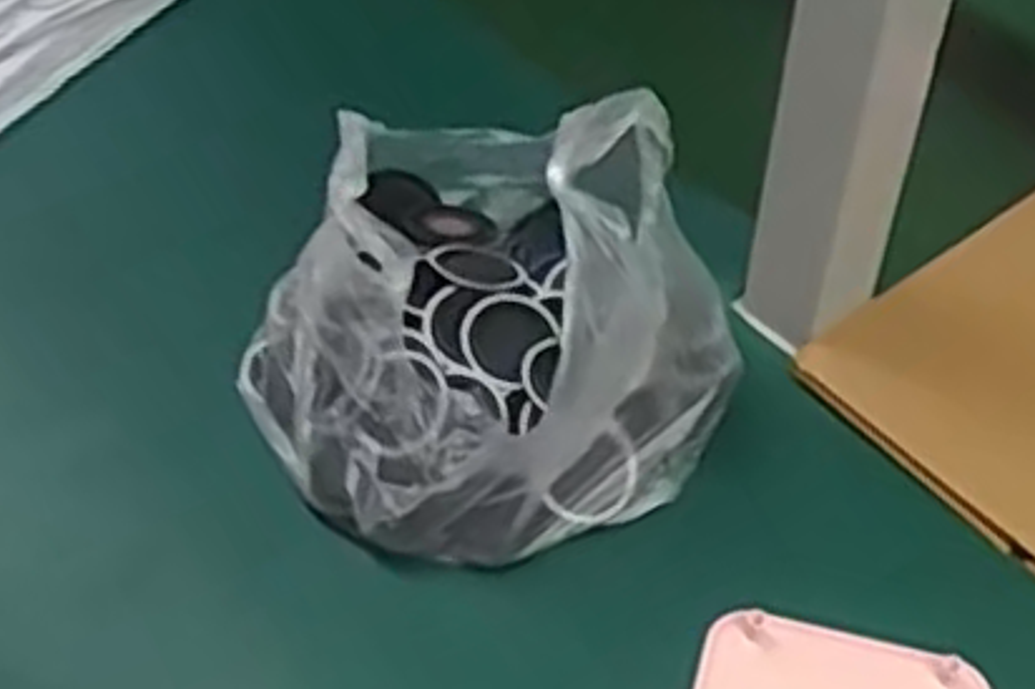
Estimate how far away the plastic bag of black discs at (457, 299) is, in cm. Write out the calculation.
Edges: (240, 360), (742, 360)
Actual size ≈ 18.2 cm
Size in pixels = 742 - 240 = 502 px
Focal length ≈ 1460 px
Distance from the camera = focal length · actual size / size in pixels = 1460 · 18.2 / 502 = 52.9 cm
